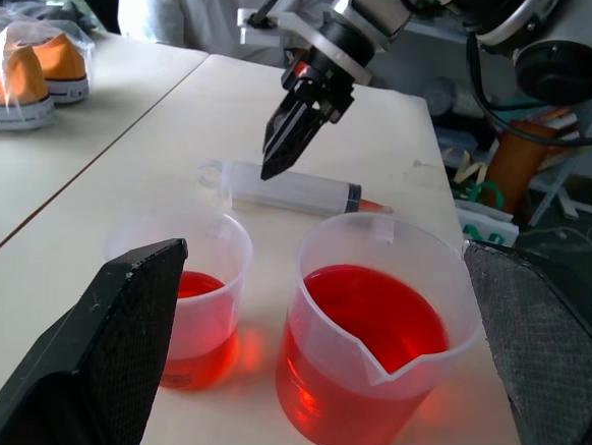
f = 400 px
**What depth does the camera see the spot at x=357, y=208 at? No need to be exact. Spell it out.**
Sixteen inches

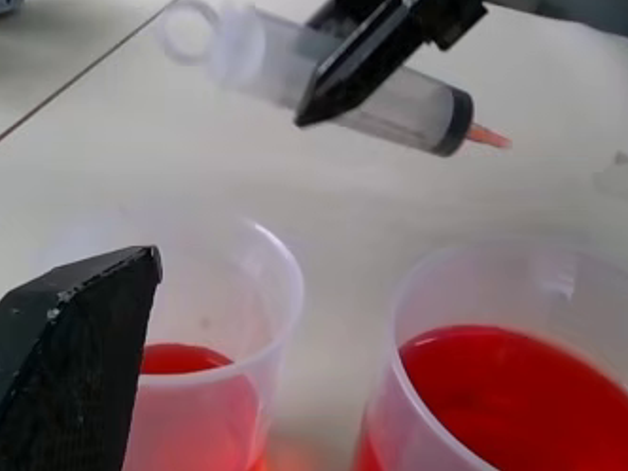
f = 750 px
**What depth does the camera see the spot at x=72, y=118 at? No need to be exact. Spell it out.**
Seventeen inches

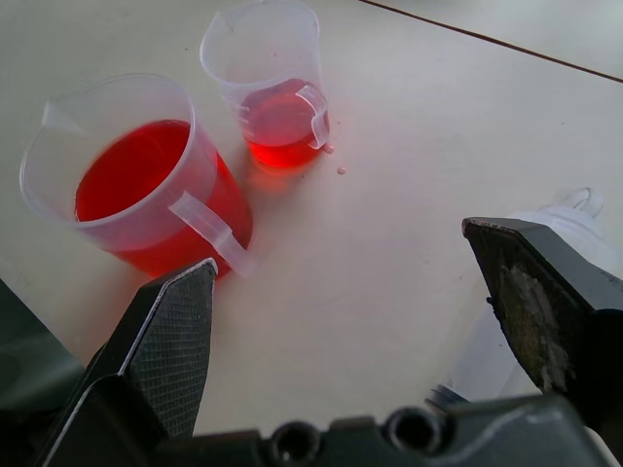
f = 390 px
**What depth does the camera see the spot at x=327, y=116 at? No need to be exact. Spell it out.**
Eleven inches

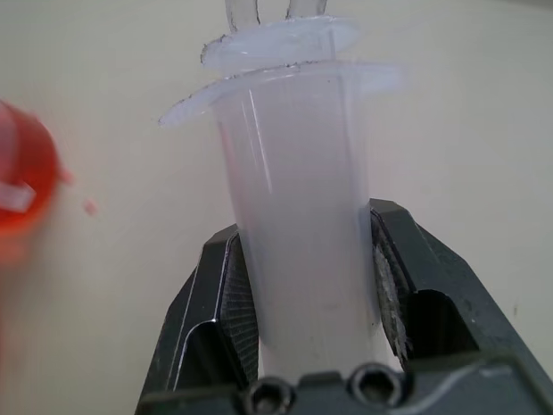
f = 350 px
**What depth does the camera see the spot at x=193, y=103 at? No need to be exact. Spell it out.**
Three inches

